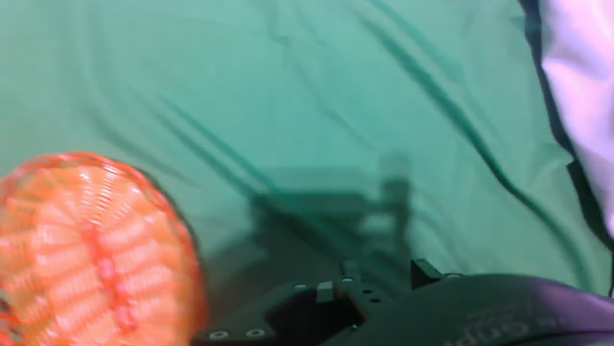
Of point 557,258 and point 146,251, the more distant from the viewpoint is point 557,258.
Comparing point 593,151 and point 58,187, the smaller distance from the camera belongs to point 58,187.
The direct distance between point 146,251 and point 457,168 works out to 11.1 inches.
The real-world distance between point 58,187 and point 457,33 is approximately 13.9 inches.
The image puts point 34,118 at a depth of 13.3 inches.
